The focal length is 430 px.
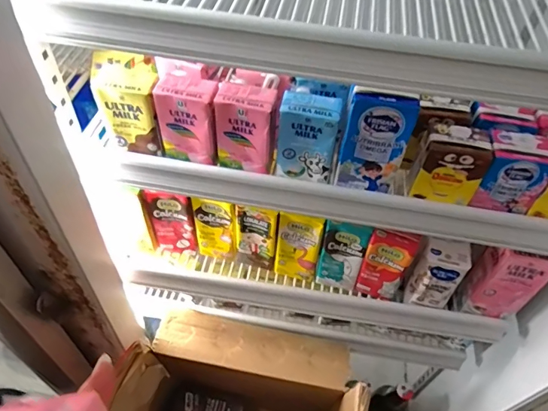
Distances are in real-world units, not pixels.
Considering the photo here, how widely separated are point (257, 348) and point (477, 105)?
408 millimetres

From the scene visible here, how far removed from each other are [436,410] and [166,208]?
603mm

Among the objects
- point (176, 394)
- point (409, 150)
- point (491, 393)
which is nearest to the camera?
point (409, 150)

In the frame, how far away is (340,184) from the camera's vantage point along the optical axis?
0.399m

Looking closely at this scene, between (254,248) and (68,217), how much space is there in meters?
0.219

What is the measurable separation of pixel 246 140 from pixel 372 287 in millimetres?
258

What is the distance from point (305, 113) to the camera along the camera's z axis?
0.349 m

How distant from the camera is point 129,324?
58.9 centimetres

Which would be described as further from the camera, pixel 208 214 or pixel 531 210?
pixel 208 214

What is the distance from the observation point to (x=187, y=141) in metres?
0.395

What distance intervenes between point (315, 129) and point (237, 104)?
6.8cm

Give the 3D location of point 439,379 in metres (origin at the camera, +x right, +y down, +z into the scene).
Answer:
(0.297, 0.312, 0.769)

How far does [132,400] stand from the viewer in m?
0.537

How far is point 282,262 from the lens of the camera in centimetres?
54.3

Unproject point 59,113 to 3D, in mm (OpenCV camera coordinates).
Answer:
(-211, -91, 421)

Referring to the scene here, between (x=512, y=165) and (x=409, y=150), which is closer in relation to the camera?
(x=512, y=165)

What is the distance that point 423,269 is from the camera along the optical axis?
1.560ft

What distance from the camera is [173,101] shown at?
1.187 ft

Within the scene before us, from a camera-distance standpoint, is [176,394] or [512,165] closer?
[512,165]

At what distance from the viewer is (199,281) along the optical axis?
0.552 meters

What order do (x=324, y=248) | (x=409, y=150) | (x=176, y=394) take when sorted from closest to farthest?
(x=409, y=150), (x=324, y=248), (x=176, y=394)

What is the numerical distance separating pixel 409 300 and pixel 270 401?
0.367 m

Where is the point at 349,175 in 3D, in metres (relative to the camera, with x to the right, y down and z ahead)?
(0.069, -0.027, 0.391)
